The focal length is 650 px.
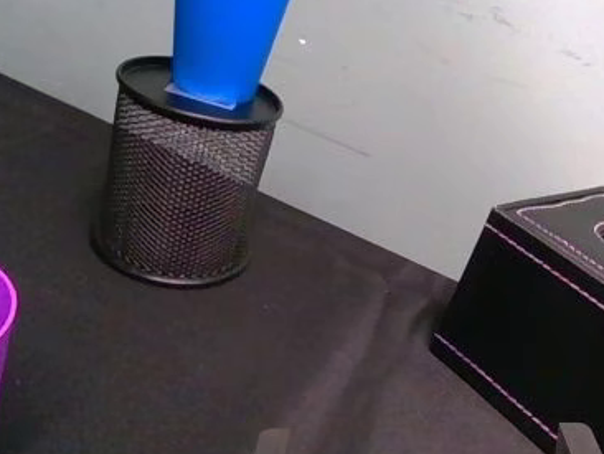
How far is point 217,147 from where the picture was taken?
1.042 feet

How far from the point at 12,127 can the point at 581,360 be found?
1.275ft

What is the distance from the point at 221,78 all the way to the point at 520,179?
0.410m

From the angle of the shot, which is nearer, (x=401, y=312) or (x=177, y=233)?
(x=177, y=233)

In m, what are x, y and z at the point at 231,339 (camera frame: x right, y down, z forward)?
(-0.034, 0.056, 0.329)

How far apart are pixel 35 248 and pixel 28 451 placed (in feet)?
0.435

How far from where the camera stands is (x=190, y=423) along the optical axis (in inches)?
10.91

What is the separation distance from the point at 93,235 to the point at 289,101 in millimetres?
402

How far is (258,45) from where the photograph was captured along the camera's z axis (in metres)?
0.327

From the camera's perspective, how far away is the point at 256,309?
1.161 ft

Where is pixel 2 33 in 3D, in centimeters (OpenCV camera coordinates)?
(-38.4, -25.0, 89.0)

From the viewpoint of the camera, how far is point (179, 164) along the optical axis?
32.0cm

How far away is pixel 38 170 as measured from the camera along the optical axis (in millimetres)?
422

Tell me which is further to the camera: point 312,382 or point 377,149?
point 377,149

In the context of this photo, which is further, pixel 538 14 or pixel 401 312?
pixel 538 14

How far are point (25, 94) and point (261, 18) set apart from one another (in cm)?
26.5

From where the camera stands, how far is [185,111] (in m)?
0.308

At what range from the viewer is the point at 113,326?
1.042 feet

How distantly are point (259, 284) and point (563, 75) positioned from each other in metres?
0.390

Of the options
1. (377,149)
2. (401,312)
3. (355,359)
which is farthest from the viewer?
(377,149)

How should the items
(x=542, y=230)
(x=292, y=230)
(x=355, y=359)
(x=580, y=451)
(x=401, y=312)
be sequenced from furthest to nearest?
(x=292, y=230) → (x=401, y=312) → (x=355, y=359) → (x=542, y=230) → (x=580, y=451)

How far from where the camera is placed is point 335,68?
2.284 feet

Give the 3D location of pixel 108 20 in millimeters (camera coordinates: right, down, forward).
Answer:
(-228, -246, 807)
